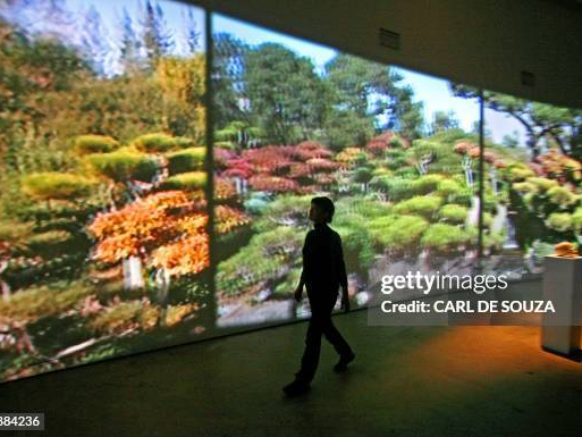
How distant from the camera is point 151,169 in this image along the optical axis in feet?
11.4

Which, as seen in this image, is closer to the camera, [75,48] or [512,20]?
[75,48]

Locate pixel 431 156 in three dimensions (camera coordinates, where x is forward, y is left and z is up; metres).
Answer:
(5.17, -1.83, 0.81)

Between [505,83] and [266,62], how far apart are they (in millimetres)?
3603

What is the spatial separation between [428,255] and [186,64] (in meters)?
3.71

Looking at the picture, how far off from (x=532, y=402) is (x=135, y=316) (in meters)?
3.08

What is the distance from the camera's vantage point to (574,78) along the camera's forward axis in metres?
6.14

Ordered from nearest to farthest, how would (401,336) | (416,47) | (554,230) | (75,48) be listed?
(75,48) < (401,336) < (416,47) < (554,230)

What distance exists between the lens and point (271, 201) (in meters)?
4.12

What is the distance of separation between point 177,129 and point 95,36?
35.9 inches

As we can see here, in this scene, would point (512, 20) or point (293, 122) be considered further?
point (512, 20)

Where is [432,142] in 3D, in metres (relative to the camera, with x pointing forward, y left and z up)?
(5.15, -1.84, 0.99)

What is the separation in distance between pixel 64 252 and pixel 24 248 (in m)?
0.26

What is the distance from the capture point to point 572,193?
6.45m

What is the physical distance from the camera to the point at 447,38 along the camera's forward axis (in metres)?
4.92

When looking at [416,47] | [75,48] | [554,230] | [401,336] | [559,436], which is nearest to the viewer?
[559,436]

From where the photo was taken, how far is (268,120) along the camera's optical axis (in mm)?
4022

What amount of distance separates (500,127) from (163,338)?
5.20 metres

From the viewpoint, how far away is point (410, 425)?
2334mm

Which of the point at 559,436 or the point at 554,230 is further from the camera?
the point at 554,230

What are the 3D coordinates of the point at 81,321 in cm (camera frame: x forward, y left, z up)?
(330, 169, -83)

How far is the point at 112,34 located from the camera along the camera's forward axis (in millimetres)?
3270

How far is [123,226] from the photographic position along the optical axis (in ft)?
11.1
